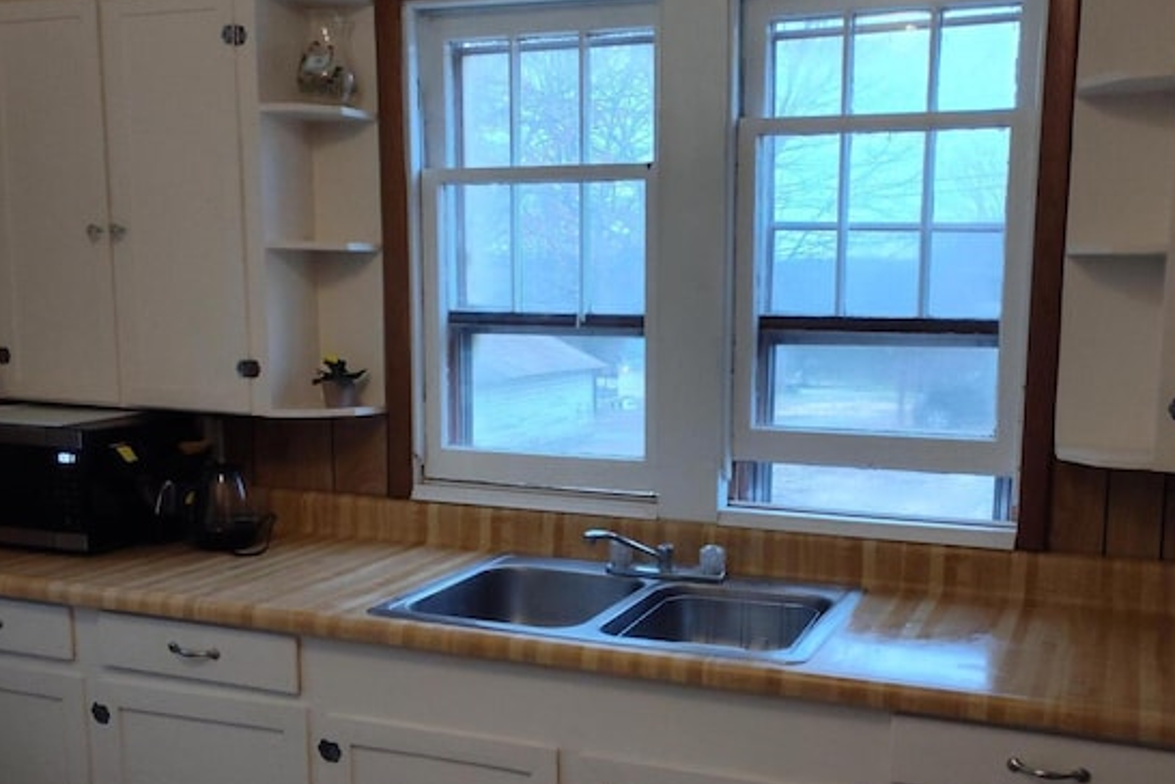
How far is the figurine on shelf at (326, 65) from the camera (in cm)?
269.7
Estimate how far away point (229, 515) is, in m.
2.75
